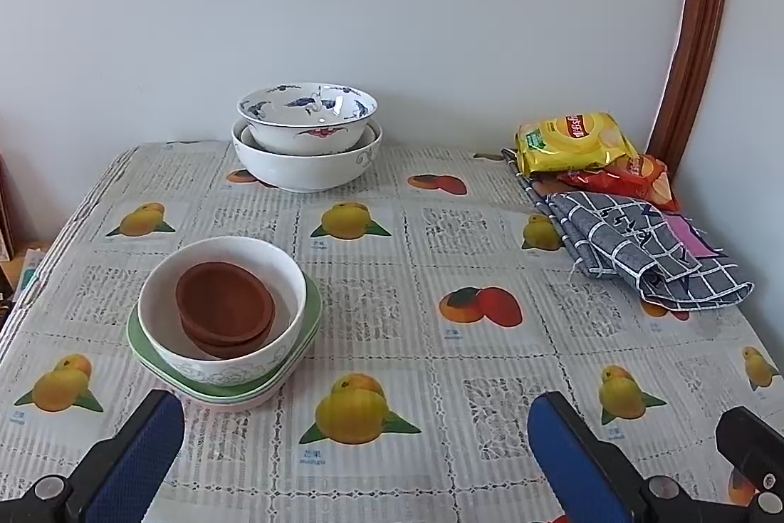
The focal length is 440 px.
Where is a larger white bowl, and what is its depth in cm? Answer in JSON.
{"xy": [307, 167], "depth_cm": 48.8}
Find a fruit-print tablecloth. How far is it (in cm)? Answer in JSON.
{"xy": [364, 491], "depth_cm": 26.8}
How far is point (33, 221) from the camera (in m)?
0.697
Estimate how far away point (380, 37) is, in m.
0.584
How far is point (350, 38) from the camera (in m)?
0.582
